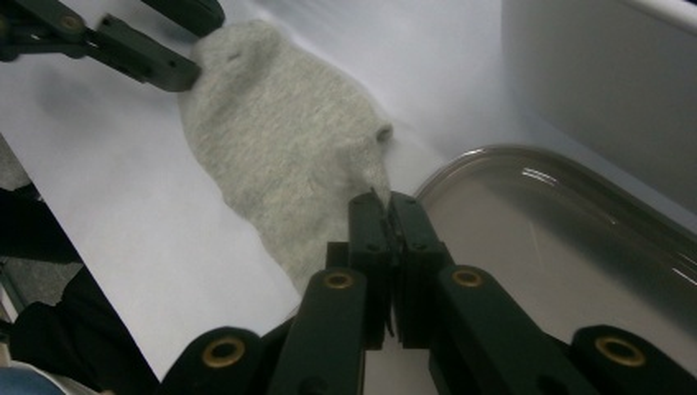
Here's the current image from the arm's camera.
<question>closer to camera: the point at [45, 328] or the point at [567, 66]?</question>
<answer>The point at [567, 66].</answer>
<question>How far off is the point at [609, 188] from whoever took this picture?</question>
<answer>4.5 inches.</answer>
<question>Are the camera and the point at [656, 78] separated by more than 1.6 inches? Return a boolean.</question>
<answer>True</answer>
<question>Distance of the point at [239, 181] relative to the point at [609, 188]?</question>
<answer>5.5 inches.</answer>
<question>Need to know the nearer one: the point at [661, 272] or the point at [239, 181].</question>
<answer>The point at [661, 272].</answer>
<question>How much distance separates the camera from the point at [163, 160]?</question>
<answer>7.2 inches.</answer>
